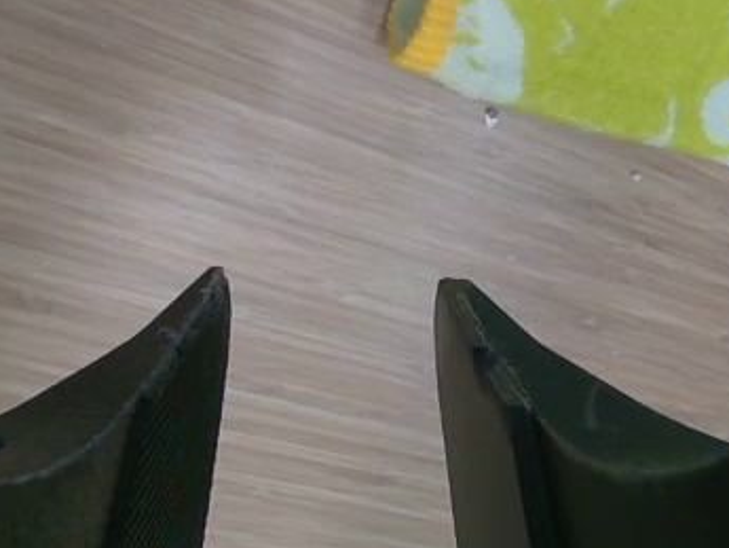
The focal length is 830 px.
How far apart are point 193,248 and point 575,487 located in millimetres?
235

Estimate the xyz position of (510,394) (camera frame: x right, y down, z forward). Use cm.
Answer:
(1.6, 1.3, 9.1)

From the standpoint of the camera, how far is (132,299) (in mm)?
289

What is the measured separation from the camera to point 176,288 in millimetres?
291

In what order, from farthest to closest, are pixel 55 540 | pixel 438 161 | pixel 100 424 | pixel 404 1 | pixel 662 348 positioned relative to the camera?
pixel 662 348 → pixel 438 161 → pixel 404 1 → pixel 100 424 → pixel 55 540

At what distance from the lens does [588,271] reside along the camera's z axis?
32.8cm

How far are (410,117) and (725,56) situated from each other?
120 millimetres

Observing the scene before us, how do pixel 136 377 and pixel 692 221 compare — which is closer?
pixel 136 377

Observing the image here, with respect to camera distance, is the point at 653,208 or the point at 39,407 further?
the point at 653,208

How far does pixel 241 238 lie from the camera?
0.946 ft

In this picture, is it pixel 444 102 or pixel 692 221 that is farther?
pixel 692 221

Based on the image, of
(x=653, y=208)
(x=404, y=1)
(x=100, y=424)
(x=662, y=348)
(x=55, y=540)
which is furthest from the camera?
(x=662, y=348)

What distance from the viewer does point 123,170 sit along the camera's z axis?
0.269 metres

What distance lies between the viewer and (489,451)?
0.094 metres

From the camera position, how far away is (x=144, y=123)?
264 mm

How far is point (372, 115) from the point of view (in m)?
0.280

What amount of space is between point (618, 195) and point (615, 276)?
3.4cm

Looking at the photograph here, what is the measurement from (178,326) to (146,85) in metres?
0.165

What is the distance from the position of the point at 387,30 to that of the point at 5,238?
14.3 centimetres

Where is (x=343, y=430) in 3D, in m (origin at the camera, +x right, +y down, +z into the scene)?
(-0.008, 0.060, 0.333)

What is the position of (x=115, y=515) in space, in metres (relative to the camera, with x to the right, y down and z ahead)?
(-0.021, 0.020, 0.071)

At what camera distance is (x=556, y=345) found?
340mm

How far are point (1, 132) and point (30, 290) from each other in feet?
0.182
